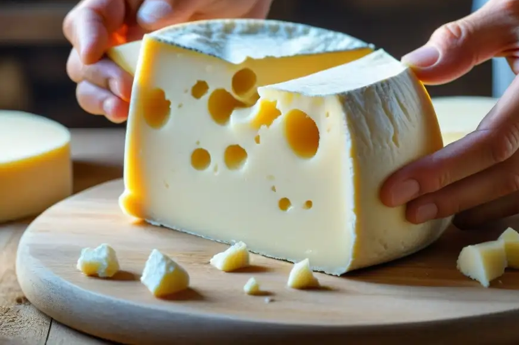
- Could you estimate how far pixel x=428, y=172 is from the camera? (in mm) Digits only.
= 691
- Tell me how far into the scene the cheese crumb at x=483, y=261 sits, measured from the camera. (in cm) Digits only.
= 67.7
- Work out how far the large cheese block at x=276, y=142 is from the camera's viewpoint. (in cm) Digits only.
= 71.5
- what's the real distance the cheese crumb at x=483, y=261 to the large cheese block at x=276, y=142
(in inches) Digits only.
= 5.1
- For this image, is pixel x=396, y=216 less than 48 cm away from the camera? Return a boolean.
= false
